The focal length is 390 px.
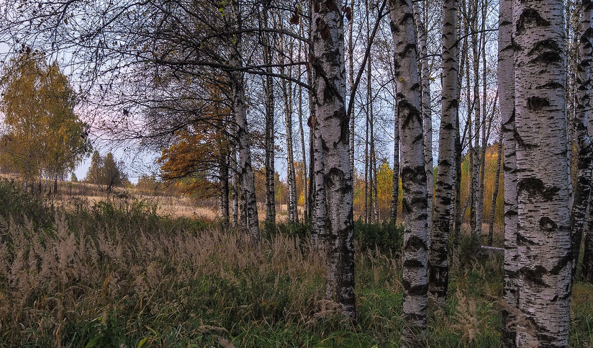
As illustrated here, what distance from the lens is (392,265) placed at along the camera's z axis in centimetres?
631

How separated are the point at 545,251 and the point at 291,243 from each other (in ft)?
16.9

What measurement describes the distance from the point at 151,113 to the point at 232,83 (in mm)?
2518

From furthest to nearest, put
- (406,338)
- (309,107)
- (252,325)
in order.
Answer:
(309,107) > (252,325) > (406,338)

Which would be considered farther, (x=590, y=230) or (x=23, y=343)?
(x=590, y=230)

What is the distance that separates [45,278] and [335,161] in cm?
315

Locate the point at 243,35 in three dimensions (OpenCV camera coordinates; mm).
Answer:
(-1053, -2680, 7656)

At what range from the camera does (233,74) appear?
27.5 feet

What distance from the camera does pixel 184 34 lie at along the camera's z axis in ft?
20.0

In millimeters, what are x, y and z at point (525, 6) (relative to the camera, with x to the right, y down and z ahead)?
(1201, -875, 2166)

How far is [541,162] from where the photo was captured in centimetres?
206

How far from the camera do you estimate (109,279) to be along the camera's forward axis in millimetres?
3862

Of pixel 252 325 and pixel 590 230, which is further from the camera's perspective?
pixel 590 230

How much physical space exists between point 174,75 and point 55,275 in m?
3.44

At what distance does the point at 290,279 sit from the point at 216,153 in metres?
8.65

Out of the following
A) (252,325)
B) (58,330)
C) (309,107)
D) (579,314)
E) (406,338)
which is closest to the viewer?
(58,330)

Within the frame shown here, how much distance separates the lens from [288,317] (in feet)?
13.2

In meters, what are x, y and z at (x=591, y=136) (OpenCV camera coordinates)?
(5.94, -0.73, 8.25)

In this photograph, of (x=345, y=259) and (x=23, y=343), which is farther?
(x=345, y=259)

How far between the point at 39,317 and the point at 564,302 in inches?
152

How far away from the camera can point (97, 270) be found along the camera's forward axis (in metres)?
4.16

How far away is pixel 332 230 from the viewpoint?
414cm

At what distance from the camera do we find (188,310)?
12.6ft
